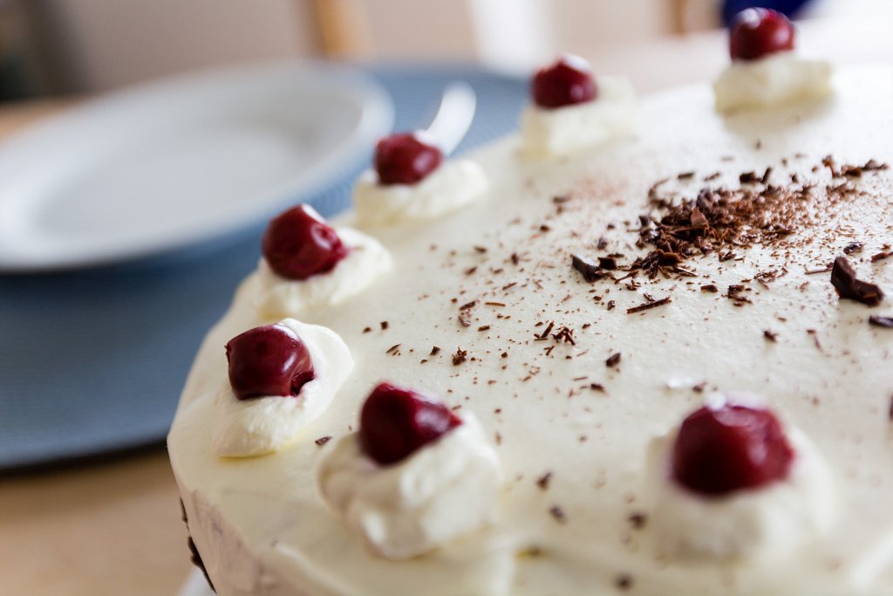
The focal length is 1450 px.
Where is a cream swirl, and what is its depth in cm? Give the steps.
Location: (415, 490)
Edge pixels: (330, 503), (501, 478)
Apparent size = sqrt((501 - 330)^2 + (503 - 478)^2) = 173 px
Actual size ≈ 3.2 cm
Distance from the camera = focal length * actual size / apparent size = 1450 * 3.2 / 173 = 26.8 cm
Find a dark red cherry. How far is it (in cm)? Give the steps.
Location: (731, 450)
Edge pixels: (672, 455), (789, 444)
Apparent size = sqrt((789 - 672)^2 + (455 - 444)^2) = 118 px
Actual size ≈ 2.0 cm
Distance from the camera = focal length * actual size / apparent size = 1450 * 2.0 / 118 = 24.6 cm
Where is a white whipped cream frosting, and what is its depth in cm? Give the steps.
Location: (741, 509)
Edge pixels: (652, 516), (834, 503)
Apparent size = sqrt((834 - 652)^2 + (516 - 503)^2) = 182 px
Actual size ≈ 3.1 cm
Distance from the camera = focal length * actual size / apparent size = 1450 * 3.1 / 182 = 24.7 cm
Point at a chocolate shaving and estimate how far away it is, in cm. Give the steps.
Location: (854, 284)
Edge pixels: (832, 267), (878, 304)
Apparent size = sqrt((878 - 832)^2 + (304 - 267)^2) = 59 px
Actual size ≈ 1.2 cm
Distance from the camera = focal length * actual size / apparent size = 1450 * 1.2 / 59 = 29.5 cm
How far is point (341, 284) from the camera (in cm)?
35.8
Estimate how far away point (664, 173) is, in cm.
38.4
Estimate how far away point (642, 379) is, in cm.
29.4
